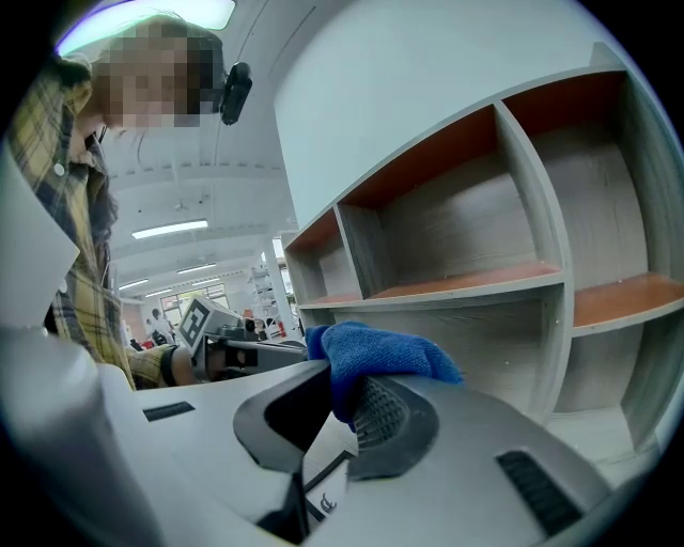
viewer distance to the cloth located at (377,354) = 8.5 cm
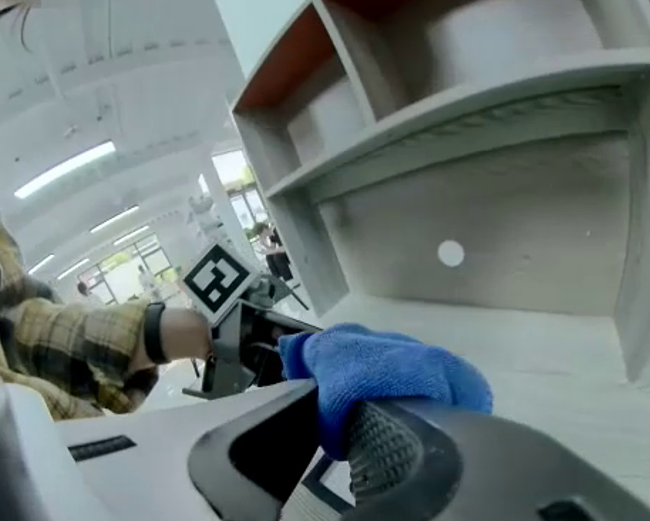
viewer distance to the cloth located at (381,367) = 8.0 cm
